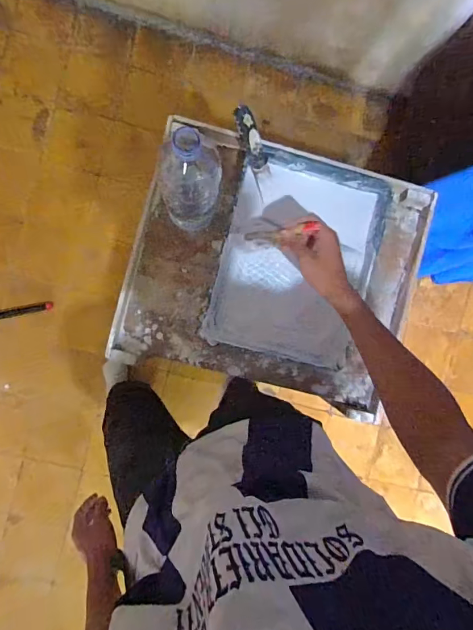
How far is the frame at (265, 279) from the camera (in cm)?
76.2
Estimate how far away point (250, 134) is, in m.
0.68
